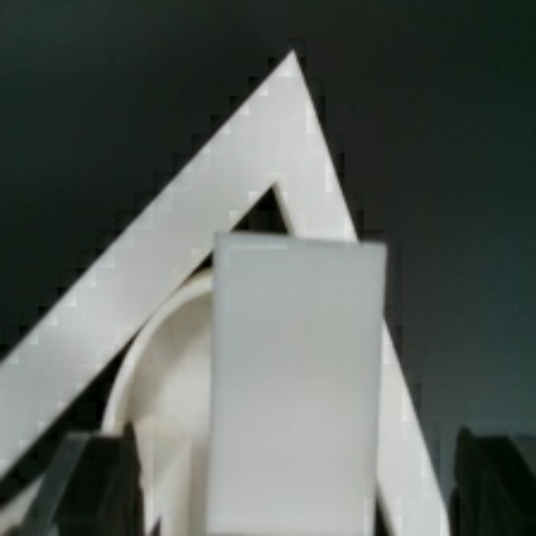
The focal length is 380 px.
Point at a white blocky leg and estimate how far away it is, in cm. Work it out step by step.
Pixel: (297, 384)
Endpoints: (210, 384), (378, 389)
Apparent size = √((378 − 210)² + (389 − 384)²) = 168 px
Physical size ≈ 3.5 cm
Distance = focal length × physical size / apparent size = 380 × 3.5 / 168 = 7.9 cm
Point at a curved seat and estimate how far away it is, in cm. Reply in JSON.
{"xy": [163, 396], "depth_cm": 16.5}
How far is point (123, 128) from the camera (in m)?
0.168
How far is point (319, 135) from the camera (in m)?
0.147
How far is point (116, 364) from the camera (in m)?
0.171
